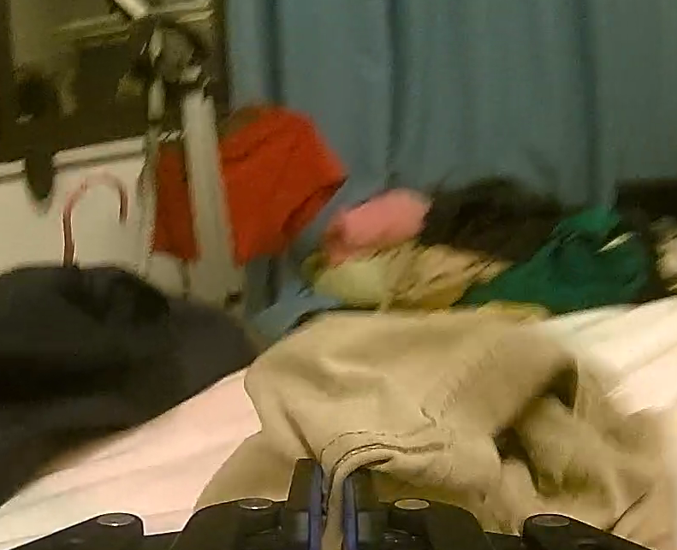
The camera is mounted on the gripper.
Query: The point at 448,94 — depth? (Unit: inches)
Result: about 58.7 in
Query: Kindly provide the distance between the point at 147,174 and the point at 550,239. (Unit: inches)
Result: about 31.1 in
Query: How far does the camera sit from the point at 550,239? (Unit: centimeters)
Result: about 124.2 cm
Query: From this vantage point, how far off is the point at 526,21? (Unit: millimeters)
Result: about 1492 mm
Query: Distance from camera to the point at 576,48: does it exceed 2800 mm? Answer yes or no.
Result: no
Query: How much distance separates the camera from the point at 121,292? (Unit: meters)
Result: about 0.439 m
